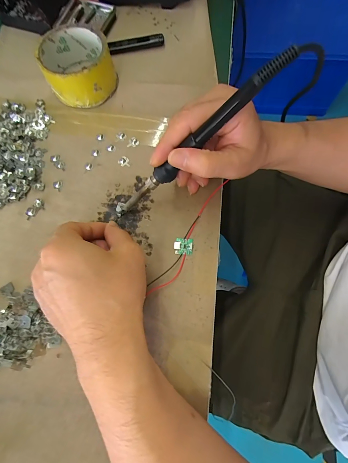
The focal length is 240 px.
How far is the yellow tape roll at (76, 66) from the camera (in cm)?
30.9
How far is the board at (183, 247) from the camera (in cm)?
26.2
